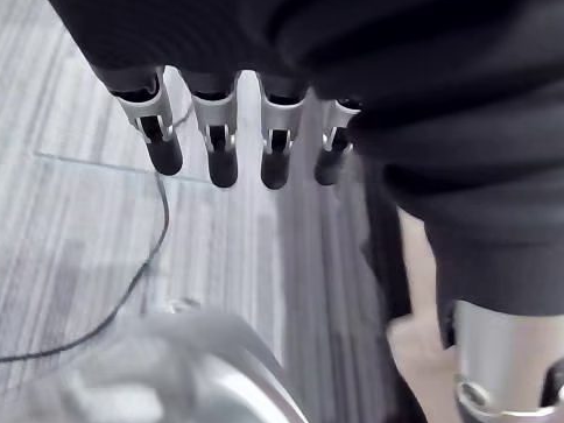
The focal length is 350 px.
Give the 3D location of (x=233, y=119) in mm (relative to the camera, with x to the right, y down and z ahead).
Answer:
(-21, -39, 155)

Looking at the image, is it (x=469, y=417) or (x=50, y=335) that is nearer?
(x=469, y=417)

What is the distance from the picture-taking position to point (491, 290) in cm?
6.3

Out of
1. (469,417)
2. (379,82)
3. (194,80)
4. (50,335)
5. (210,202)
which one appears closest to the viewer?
(379,82)

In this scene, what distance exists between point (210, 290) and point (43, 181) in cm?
30.7

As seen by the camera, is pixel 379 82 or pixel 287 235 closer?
pixel 379 82

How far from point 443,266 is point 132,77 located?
97mm

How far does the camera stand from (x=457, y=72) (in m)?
0.049

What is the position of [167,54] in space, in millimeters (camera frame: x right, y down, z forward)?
(-26, -36, 84)

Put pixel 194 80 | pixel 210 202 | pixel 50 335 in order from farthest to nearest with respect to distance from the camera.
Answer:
pixel 210 202
pixel 50 335
pixel 194 80

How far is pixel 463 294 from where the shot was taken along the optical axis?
6.8 cm

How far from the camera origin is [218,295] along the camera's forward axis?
0.548 m

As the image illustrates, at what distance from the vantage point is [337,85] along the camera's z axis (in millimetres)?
63

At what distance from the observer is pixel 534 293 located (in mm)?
58

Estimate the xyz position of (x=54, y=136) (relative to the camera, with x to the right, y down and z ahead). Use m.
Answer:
(-0.370, -0.120, 0.596)

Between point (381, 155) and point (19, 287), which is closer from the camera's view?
point (381, 155)

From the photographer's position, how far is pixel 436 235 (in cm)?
6.7

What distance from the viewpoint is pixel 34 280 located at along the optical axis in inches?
19.57

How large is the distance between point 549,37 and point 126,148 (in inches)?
25.76

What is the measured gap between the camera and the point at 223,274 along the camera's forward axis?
566 millimetres

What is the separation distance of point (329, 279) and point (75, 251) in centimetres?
39.9

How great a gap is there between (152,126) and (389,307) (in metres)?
0.563

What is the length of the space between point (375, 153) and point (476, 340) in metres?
0.045
